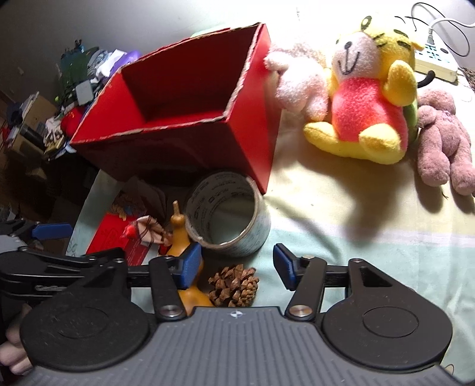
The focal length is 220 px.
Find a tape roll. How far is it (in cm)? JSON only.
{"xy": [218, 200], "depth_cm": 27.3}
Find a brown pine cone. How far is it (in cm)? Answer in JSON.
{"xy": [236, 283], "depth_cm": 18.5}
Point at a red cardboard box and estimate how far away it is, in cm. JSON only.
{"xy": [195, 107], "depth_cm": 39.2}
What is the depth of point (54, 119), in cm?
67.7
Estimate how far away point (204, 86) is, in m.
0.364
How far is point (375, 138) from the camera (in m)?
0.152
